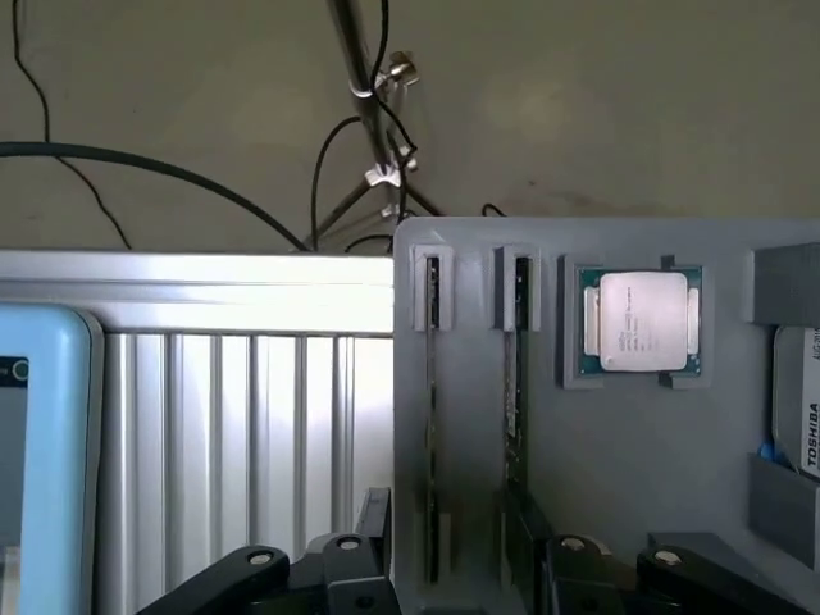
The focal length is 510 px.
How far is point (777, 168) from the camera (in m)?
1.08
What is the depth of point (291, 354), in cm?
23.5
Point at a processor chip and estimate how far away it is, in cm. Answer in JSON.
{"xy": [639, 322], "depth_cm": 21.2}
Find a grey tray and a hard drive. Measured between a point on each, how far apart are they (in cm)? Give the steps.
Grey tray: pixel (616, 461), depth: about 22.7 cm
Hard drive: pixel (800, 411), depth: about 20.4 cm
Offset across the image: about 7.1 cm
Depth offset = 22.7 - 20.4 = 2.3 cm
Total distance = sqrt(offset across the image^2 + depth offset^2) = sqrt(7.1^2 + 2.3^2) = 7.5 cm
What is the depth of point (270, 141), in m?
1.08
